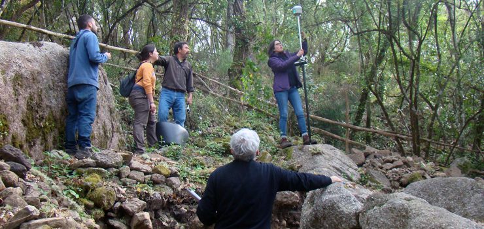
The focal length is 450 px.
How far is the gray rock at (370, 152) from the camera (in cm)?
831.2
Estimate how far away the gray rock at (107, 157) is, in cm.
503.1
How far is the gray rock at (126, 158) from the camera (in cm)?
527.7
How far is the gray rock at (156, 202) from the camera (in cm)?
482.0
